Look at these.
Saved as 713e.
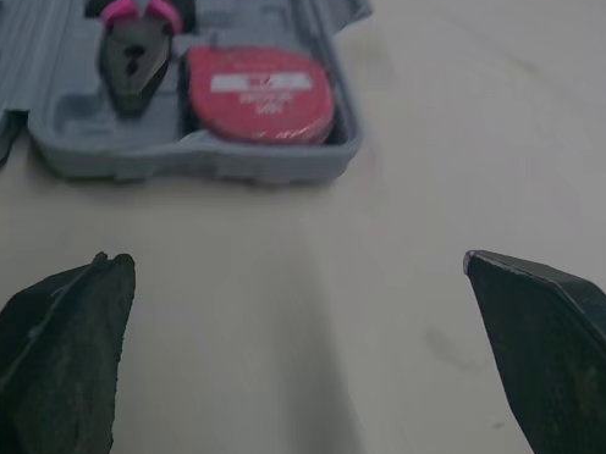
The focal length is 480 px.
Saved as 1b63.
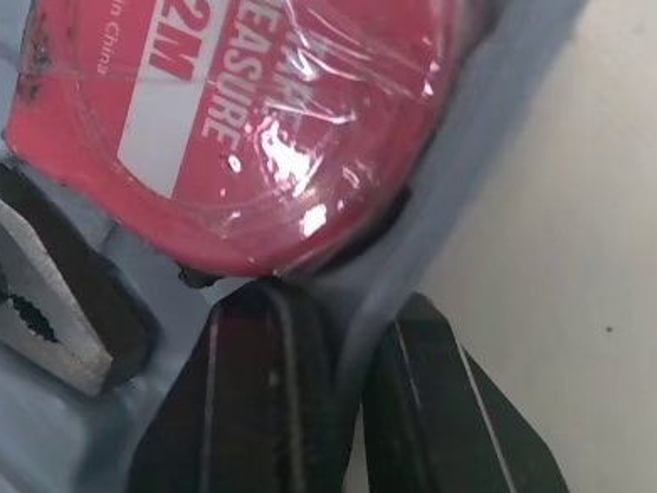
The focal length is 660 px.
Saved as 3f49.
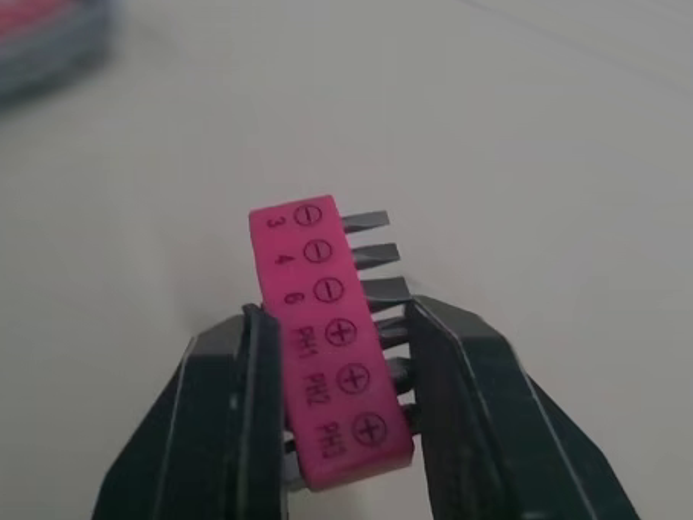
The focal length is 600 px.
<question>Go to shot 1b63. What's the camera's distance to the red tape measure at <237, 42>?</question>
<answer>2.9 inches.</answer>
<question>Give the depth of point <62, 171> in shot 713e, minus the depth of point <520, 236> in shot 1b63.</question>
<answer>2.5 inches.</answer>
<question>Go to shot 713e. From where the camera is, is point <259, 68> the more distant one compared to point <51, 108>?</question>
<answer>Yep.</answer>
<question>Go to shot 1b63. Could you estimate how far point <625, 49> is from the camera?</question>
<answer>3.6 inches.</answer>
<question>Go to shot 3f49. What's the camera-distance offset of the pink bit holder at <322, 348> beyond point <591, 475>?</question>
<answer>1.2 inches.</answer>
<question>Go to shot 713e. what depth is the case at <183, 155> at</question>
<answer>6.7 inches.</answer>
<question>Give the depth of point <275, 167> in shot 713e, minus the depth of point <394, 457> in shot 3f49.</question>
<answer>3.7 inches.</answer>
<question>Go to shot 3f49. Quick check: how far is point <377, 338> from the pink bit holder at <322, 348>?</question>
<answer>0.3 inches.</answer>
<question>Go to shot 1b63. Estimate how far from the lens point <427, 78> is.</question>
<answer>2.7 inches.</answer>
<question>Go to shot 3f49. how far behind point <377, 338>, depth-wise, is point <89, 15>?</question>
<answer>3.9 inches.</answer>
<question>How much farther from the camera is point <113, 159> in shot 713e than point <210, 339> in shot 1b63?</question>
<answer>3.3 inches.</answer>
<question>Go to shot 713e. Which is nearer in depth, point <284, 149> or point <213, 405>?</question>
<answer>Point <213, 405>.</answer>
